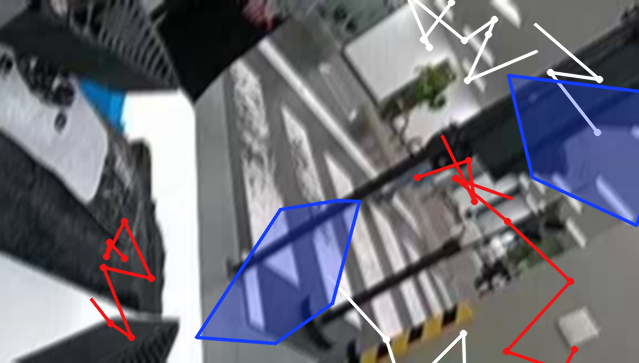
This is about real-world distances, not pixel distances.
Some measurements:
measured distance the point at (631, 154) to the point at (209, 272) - 4.83 m
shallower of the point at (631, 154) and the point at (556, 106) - the point at (556, 106)
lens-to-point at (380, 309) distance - 3.89 m
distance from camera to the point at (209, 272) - 2.05 m
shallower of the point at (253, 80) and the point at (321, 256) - the point at (321, 256)
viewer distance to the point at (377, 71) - 8.67 m
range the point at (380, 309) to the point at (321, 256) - 0.92 m
